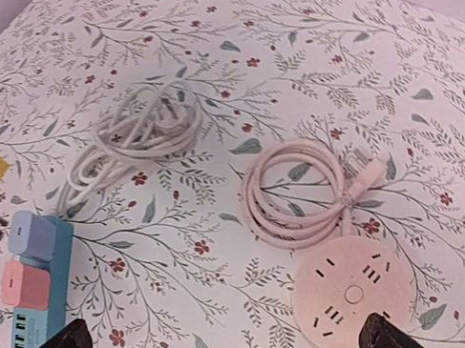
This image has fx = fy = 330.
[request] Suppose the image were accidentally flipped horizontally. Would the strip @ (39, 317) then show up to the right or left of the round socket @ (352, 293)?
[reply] right
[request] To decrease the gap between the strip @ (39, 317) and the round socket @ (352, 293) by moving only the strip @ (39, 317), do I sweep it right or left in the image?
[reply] right
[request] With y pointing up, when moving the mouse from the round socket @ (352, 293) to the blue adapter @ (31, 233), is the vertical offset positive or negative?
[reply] positive
